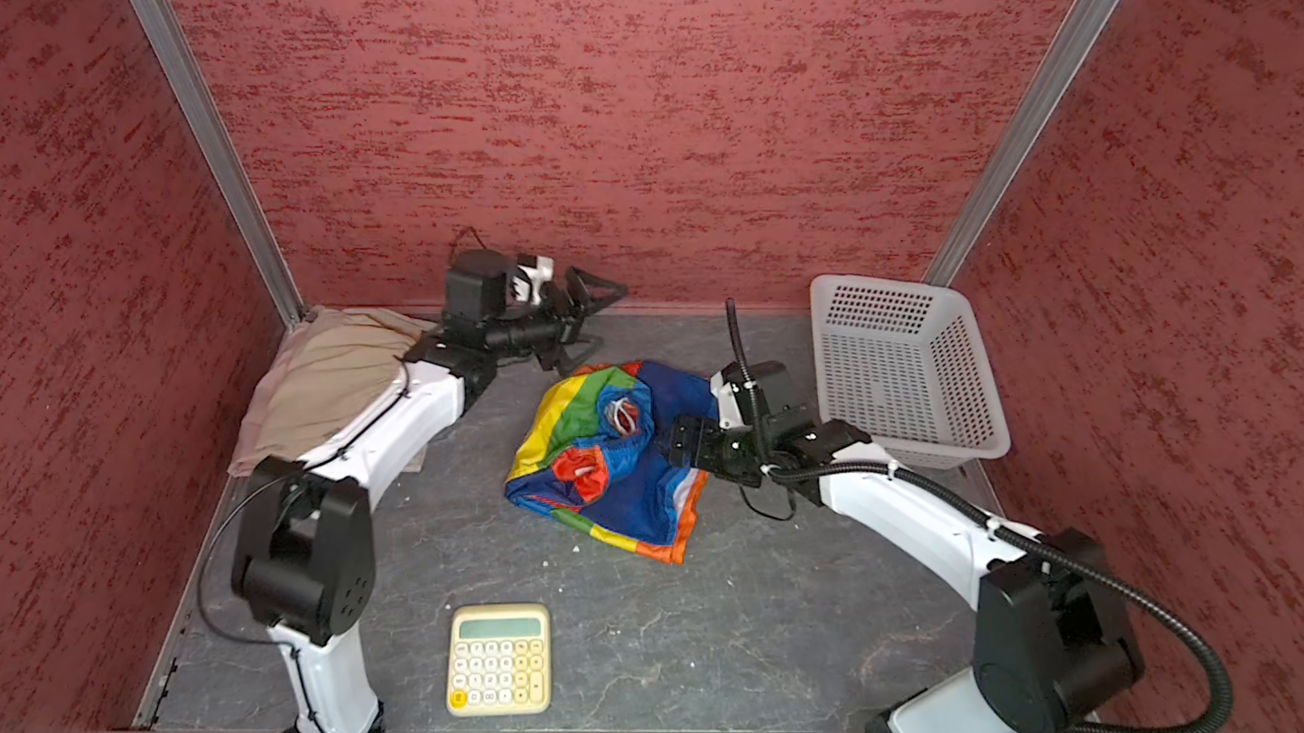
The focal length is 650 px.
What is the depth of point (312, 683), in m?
0.57
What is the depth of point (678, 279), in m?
1.23
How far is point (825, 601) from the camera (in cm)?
90.0
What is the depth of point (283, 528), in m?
0.54
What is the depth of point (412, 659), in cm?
84.0
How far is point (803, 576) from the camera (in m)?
0.92
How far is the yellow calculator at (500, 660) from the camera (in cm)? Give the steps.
Edge pixels: (448, 660), (551, 660)
Actual size ≈ 12.9 cm
Size in pixels = 551 − 448 = 103 px
Depth = focal length × actual size / size in pixels = 650 × 12.9 / 103 = 81.4 cm
